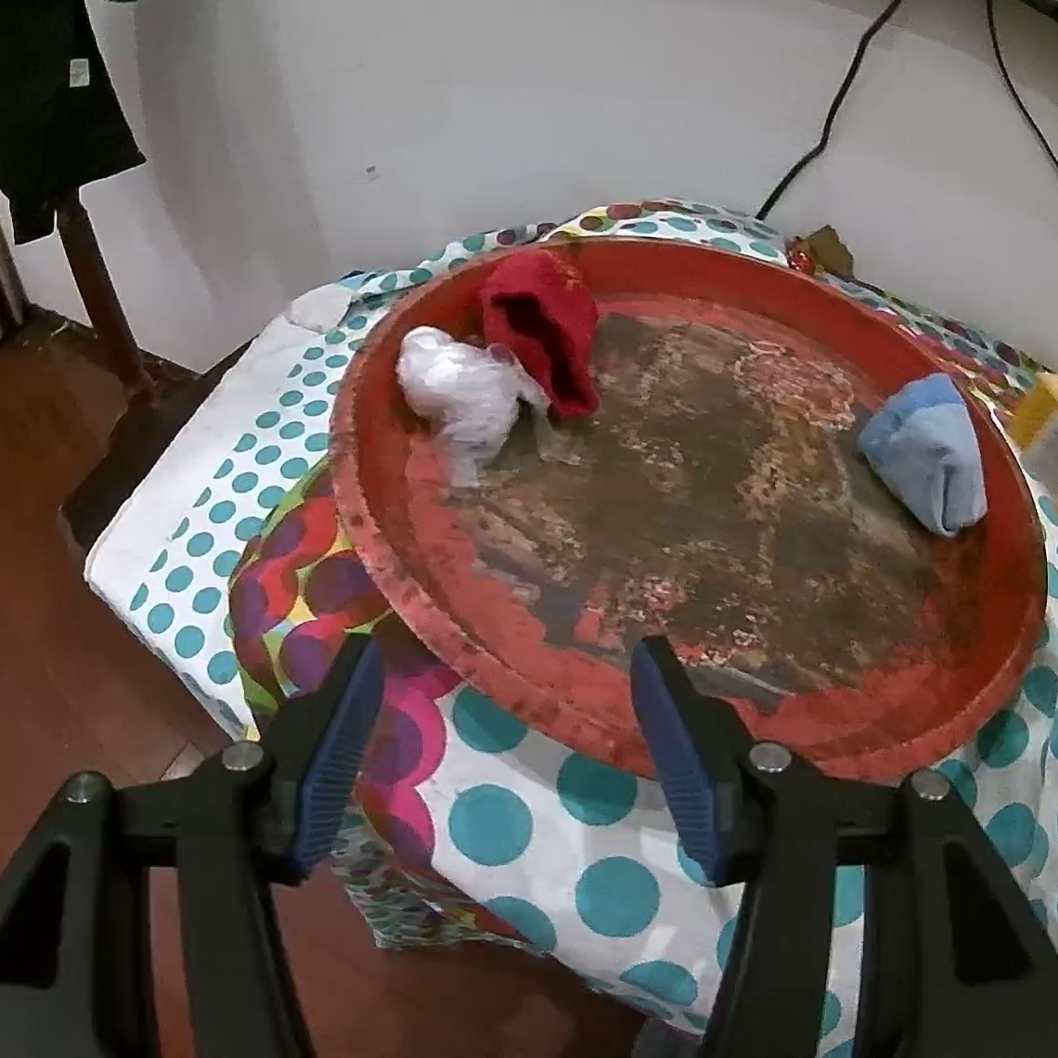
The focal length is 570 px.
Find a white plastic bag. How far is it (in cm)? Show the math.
Position in the image: (465, 390)
Endpoints: (433, 425), (530, 376)
Size in the image = √((530 − 433)² + (425 − 376)²) = 109 px
Actual size ≈ 4.6 cm
Depth = focal length × actual size / size in the image = 570 × 4.6 / 109 = 24.1 cm
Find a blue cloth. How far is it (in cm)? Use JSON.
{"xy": [919, 444], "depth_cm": 20.5}
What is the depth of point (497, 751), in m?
0.161
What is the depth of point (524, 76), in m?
0.444
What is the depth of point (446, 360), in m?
0.236
